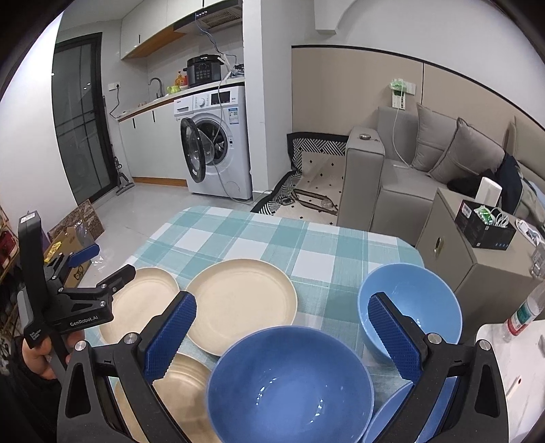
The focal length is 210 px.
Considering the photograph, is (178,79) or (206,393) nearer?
(206,393)

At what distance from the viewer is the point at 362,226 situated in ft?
3.537

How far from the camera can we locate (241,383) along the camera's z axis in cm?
19.9

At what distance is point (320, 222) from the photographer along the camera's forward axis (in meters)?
1.328

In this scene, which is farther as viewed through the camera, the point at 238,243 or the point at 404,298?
the point at 238,243

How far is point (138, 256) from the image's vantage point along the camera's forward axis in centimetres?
44.2

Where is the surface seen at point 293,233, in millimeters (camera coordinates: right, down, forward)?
(26, -6, 499)

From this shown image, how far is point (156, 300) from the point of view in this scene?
337 millimetres

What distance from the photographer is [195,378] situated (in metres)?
0.228

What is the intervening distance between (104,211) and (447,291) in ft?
8.485

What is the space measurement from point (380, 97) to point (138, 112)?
87.78 inches

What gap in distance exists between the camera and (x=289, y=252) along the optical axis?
45.0 centimetres

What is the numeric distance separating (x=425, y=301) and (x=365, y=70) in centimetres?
163.1

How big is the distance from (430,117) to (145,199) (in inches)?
97.36

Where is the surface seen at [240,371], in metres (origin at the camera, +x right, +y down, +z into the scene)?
(-0.048, 0.156, 0.202)

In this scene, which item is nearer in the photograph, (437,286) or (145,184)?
(437,286)

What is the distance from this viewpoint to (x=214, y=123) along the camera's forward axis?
1213 mm
